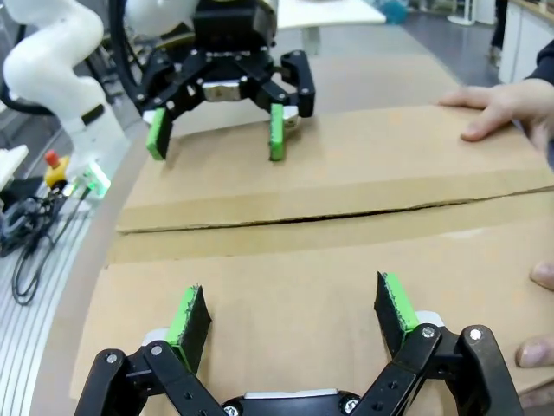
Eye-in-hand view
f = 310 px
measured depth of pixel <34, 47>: 35.9 cm
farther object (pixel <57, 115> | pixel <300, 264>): Pixel <57, 115>
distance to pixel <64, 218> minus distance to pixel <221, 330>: 47.5 cm
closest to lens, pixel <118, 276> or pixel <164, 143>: Pixel <118, 276>
